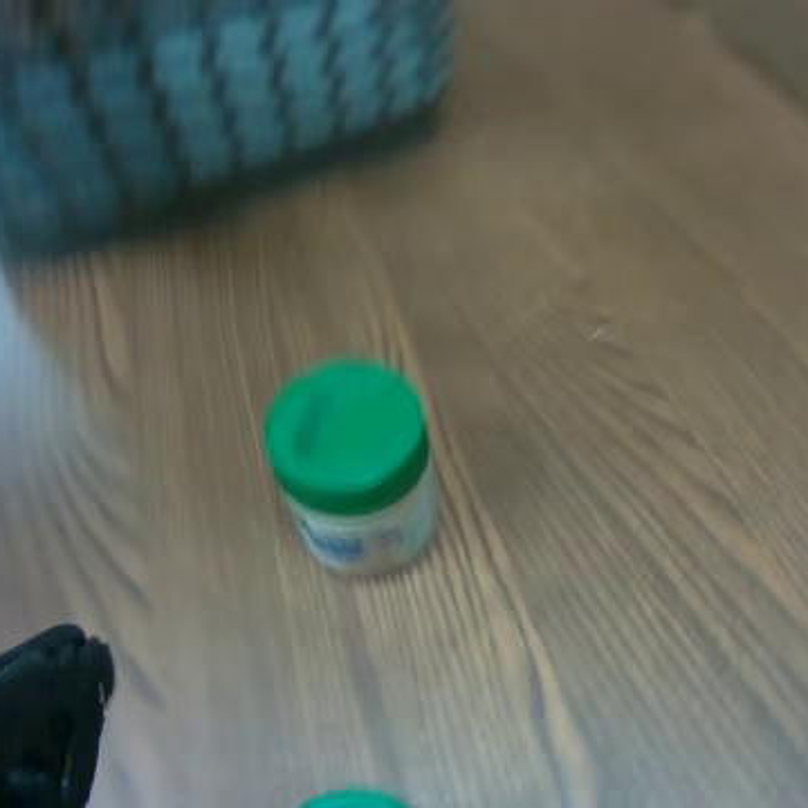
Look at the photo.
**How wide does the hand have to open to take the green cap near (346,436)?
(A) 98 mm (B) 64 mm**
(B)

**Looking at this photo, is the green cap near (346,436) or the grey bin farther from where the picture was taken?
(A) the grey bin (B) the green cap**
(A)

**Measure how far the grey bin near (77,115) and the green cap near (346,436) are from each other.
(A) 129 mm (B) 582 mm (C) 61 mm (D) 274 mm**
(D)

